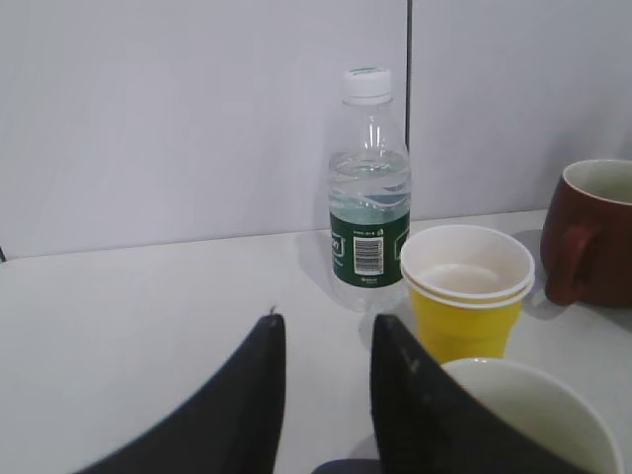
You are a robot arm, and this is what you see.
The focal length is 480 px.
[INFO] spatial distance the spot at pixel (182, 264) to the gray cup at (533, 416): 13 inches.
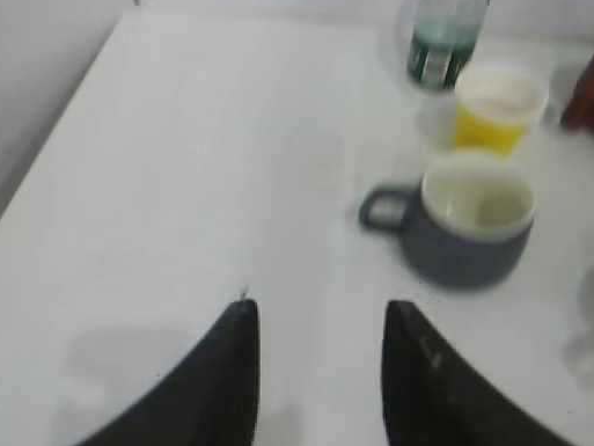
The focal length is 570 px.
[INFO] spatial distance the gray cup at (473, 218) to the spot at pixel (111, 80): 15 inches.
